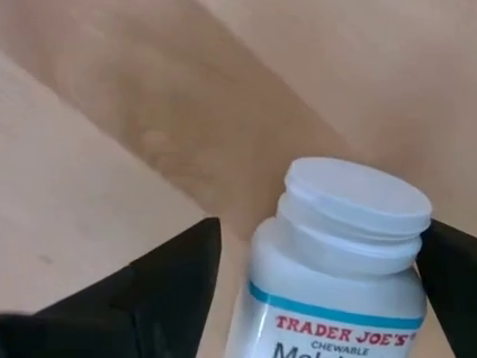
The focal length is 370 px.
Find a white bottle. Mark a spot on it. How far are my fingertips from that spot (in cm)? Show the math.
Where the fingertips would meet: at (327, 236), depth: about 10.9 cm
White bottle: at (329, 318), depth: about 9.0 cm
Forward = object depth - fingertip depth = 9.0 - 10.9 = -1.9 cm
Right of the fingertips: about -0.1 cm
Down from the fingertips: about 1.7 cm
Straight-line distance = sqrt(forward^2 + right^2 + down^2) = sqrt((-1.9)^2 + (-0.1)^2 + 1.7^2) = 2.6 cm
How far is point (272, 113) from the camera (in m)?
0.110
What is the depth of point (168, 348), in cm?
7.0
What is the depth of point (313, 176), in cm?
10.0
